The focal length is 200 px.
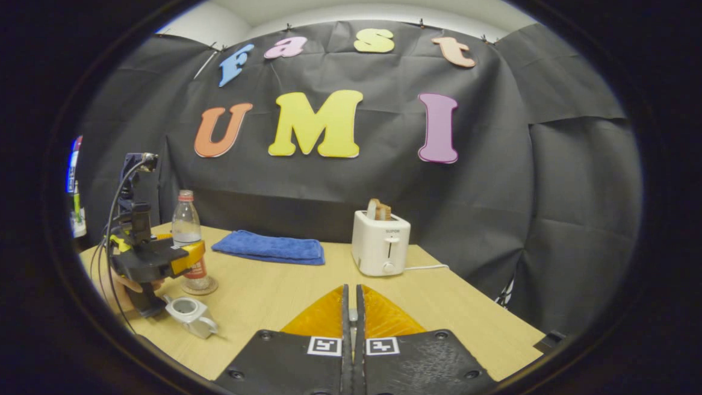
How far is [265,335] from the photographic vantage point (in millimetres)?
59

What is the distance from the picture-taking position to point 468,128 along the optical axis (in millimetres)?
598

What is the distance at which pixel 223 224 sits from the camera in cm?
75.6

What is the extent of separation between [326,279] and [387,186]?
408 millimetres

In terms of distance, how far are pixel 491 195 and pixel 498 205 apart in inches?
2.05

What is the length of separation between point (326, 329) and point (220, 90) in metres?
1.126

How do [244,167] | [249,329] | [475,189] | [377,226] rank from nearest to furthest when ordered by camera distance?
1. [249,329]
2. [377,226]
3. [475,189]
4. [244,167]

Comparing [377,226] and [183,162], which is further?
[183,162]

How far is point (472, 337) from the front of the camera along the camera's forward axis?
0.652ft

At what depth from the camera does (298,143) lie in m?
0.707

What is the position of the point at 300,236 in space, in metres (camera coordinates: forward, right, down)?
(0.756, -0.202, 0.174)

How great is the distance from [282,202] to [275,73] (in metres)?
0.676

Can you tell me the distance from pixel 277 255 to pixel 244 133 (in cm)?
57.8

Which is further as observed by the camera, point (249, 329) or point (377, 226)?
point (377, 226)

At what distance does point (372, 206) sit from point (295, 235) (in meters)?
0.361

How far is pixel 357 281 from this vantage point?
453 millimetres

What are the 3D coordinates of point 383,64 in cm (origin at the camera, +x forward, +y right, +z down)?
(64.3, 13.5, -63.2)

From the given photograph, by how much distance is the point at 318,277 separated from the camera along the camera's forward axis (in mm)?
464

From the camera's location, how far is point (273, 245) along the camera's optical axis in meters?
0.617

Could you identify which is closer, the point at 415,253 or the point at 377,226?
the point at 377,226

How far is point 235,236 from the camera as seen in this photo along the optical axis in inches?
25.67

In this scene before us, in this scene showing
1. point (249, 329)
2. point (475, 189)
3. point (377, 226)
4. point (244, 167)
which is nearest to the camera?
point (249, 329)

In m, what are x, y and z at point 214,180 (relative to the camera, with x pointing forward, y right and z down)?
(0.712, -0.591, -0.096)
